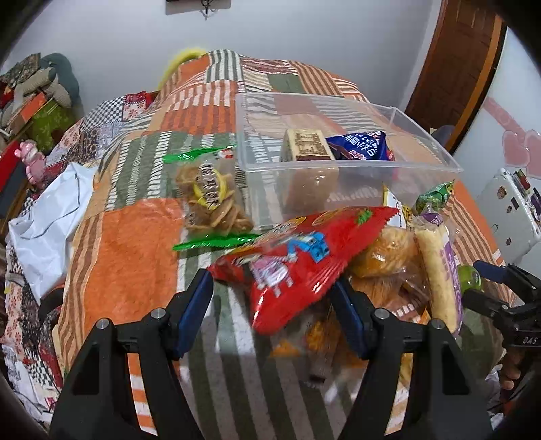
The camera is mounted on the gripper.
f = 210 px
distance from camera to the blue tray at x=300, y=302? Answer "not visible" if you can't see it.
not visible
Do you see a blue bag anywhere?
yes
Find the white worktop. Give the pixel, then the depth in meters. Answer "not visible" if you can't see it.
not visible
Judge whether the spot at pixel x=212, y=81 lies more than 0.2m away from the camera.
yes
